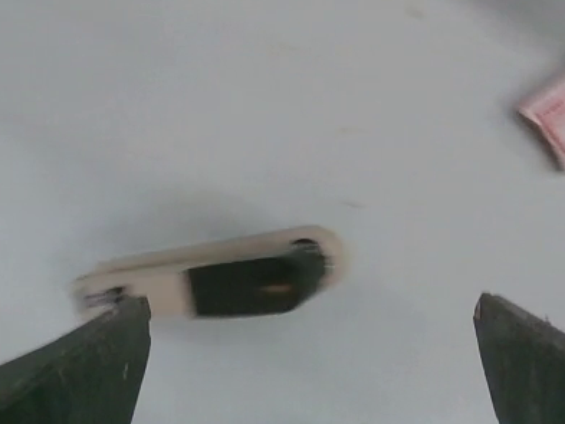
Camera-to-spot at pixel (206, 378) range?
A: 58.9 cm
B: 100.4 cm
C: 171.4 cm
D: 34.5 cm
D
Camera-to-spot at pixel (548, 9) range?
A: 36.9 cm
B: 26.0 cm
B
Camera-to-spot at pixel (459, 125) range?
A: 28.0 cm
B: 46.2 cm
C: 17.0 cm
D: 76.1 cm
A
Camera-to-spot at pixel (45, 357) range?
A: 5.5 cm
B: 10.4 cm
B
